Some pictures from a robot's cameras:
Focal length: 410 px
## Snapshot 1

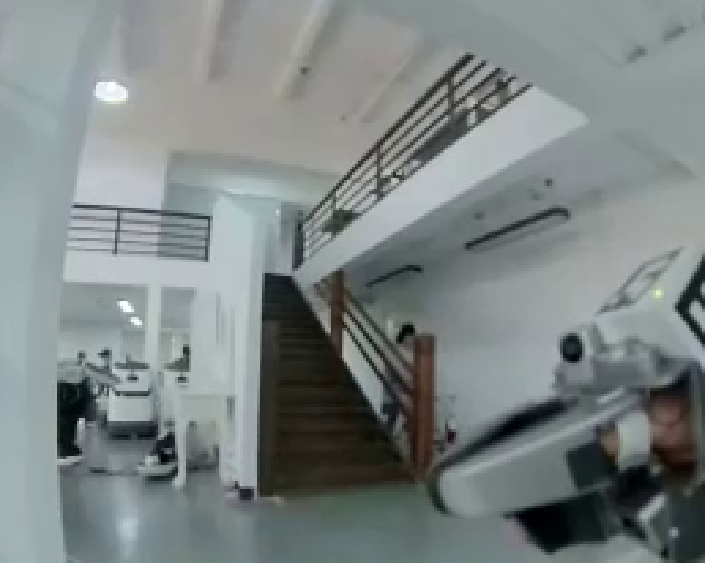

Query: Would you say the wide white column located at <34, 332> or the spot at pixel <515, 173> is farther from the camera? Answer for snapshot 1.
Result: the spot at pixel <515, 173>
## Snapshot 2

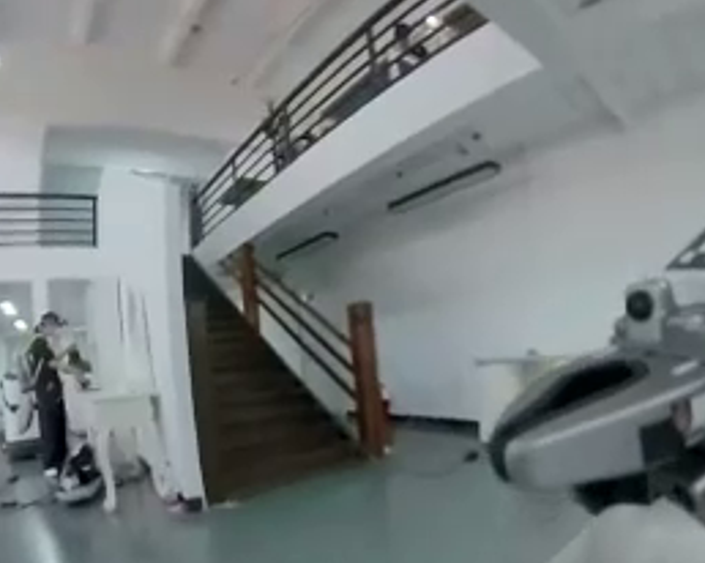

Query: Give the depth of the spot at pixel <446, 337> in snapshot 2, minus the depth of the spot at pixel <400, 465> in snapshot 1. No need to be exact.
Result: 2 ft
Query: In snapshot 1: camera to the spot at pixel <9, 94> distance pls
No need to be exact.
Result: roughly 3 ft
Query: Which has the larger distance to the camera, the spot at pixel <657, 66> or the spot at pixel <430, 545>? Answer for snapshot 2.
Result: the spot at pixel <657, 66>
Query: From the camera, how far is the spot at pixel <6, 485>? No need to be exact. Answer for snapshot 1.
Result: roughly 2 ft
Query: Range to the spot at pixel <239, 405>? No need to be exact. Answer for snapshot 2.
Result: roughly 10 ft
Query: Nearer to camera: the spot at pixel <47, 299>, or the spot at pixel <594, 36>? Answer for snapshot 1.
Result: the spot at pixel <47, 299>
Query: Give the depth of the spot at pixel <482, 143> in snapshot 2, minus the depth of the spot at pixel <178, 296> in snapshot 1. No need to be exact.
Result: -7 ft
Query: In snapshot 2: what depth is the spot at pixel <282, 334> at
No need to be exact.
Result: roughly 14 ft
